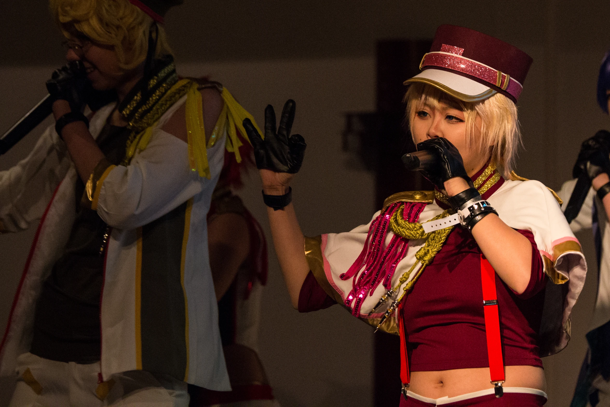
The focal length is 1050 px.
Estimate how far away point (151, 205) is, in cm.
219.5
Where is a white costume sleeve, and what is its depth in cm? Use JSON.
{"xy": [152, 182], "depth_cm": 218.9}
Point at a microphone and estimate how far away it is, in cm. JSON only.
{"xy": [419, 160], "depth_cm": 179.5}
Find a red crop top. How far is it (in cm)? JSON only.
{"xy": [460, 309], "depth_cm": 184.9}
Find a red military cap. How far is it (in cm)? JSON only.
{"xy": [473, 65], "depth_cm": 192.1}
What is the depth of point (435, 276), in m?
1.90
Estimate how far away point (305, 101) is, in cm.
294.2
